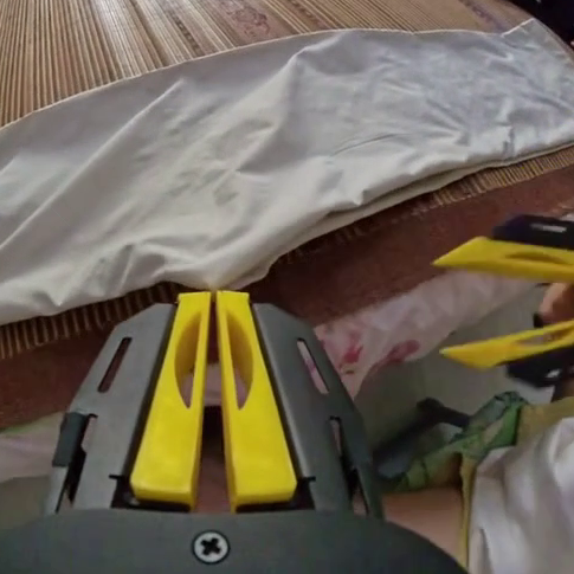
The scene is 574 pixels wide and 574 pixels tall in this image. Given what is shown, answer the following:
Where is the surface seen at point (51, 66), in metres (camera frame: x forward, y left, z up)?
(0.532, 0.500, 0.515)

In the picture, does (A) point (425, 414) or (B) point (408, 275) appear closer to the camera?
(B) point (408, 275)

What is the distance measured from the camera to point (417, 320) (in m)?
0.484

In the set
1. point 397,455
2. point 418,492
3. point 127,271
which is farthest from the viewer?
point 397,455

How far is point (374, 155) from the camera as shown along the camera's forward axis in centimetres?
51.0

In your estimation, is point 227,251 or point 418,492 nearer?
point 227,251

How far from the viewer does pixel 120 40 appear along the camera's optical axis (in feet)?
1.885

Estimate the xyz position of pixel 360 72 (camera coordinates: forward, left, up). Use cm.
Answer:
(56.9, -15.8, 40.3)

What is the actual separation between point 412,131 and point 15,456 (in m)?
0.838

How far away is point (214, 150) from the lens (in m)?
0.471

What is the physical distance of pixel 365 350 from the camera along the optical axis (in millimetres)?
477

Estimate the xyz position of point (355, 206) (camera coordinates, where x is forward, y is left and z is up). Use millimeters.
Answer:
(472, -100, 113)

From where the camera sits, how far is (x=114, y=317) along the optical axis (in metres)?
0.386

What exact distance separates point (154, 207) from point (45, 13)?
87.7 centimetres

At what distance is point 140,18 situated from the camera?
60.8cm

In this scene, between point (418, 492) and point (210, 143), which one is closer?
point (210, 143)

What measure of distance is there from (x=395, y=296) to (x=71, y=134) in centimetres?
58.4

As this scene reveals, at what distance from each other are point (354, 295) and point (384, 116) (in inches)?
12.99

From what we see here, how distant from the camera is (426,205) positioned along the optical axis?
19.64 inches

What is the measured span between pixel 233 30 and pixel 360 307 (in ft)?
2.105

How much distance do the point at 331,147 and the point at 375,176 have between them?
0.081 meters

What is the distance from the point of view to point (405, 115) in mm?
551

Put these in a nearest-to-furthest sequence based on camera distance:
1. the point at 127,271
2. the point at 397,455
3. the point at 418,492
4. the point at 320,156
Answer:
the point at 127,271, the point at 320,156, the point at 418,492, the point at 397,455
